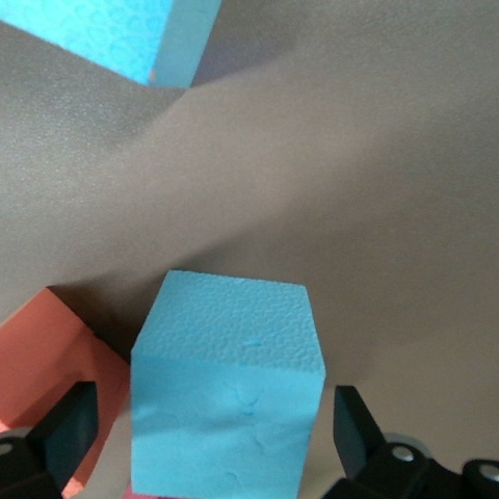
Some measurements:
(1) Please say distance from gripper finger tip until the orange block at (5,384).
a) 33 centimeters
b) 16 centimeters
c) 8 centimeters
Solution: c) 8 centimeters
(2) how do i move the hand so it points straight at the bumpy foam light blue cube at (230,371), left/right and up/down
a) right 1 centimeter / up 3 centimeters
b) right 1 centimeter / down 3 centimeters
Solution: a) right 1 centimeter / up 3 centimeters
